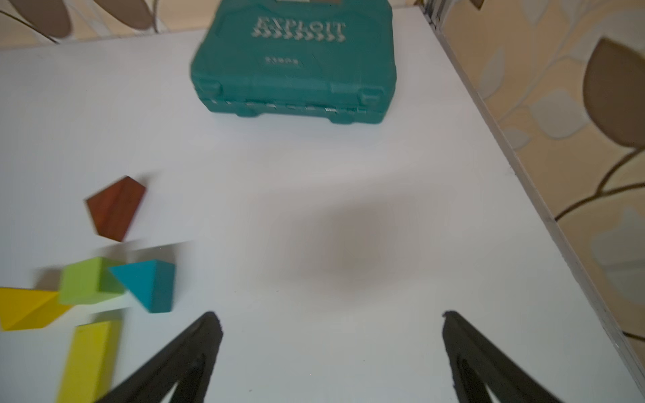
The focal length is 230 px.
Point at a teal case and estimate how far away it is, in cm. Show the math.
Location: (294, 57)
Endpoints: (192, 61), (394, 61)
Size in the image = 394 − 192 = 202 px
Real size ≈ 24.8 cm
Depth = focal length × real size / size in the image = 230 × 24.8 / 202 = 28.2 cm
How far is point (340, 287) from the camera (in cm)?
22.6
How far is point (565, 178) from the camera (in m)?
0.265
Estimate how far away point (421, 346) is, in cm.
20.7
